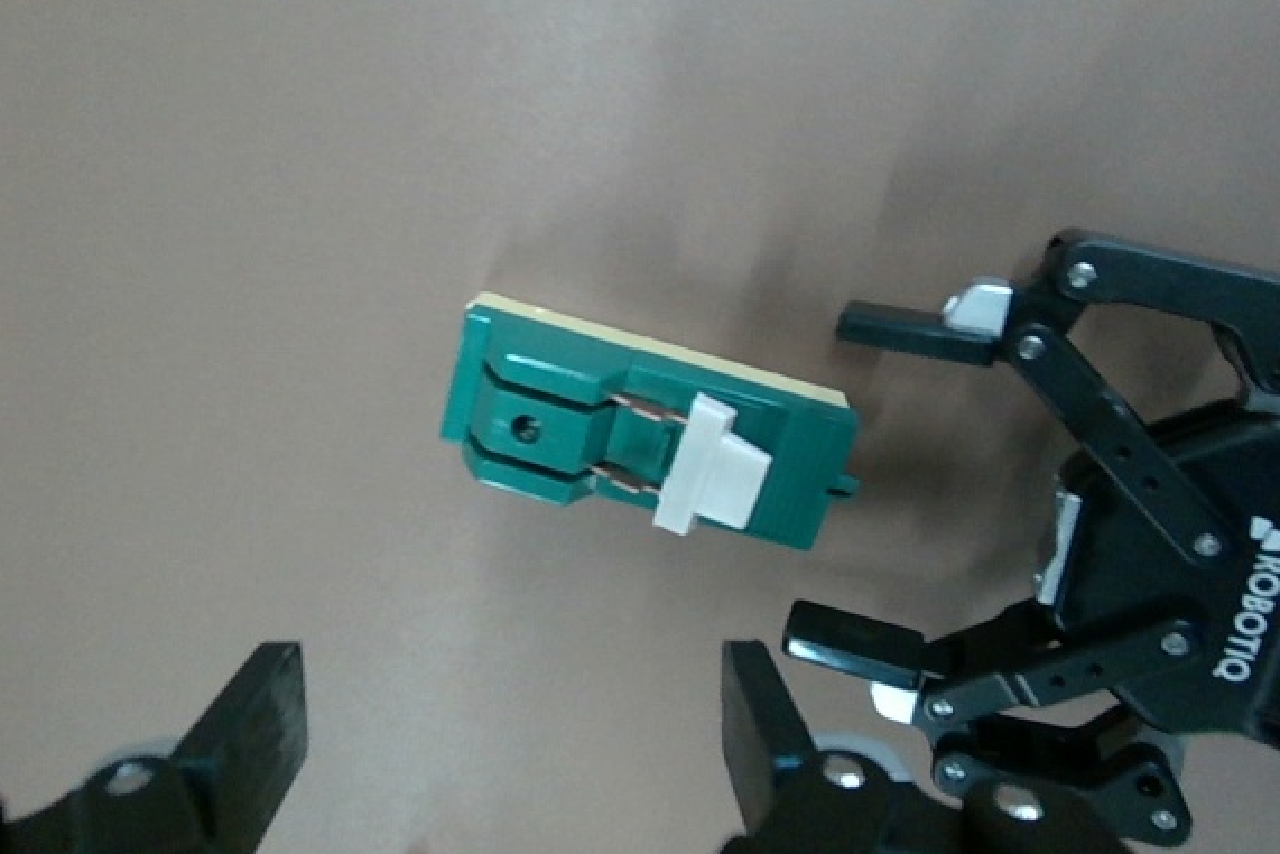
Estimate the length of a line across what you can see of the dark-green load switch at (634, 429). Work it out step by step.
Actual size ≈ 11.9 cm
Edges: (454, 379), (853, 491)
Size in pixels = √((853 − 454)² + (491 − 379)²) = 414 px
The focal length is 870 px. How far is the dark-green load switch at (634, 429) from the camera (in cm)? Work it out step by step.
Distance = focal length × actual size ÷ size in pixels = 870 × 11.9 ÷ 414 = 25.0 cm
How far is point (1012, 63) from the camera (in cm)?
23.3
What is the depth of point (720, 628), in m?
0.294
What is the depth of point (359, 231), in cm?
27.4
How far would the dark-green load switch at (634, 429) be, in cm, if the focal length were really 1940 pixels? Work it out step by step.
Distance = focal length × actual size ÷ size in pixels = 1940 × 11.9 ÷ 414 = 55.8 cm
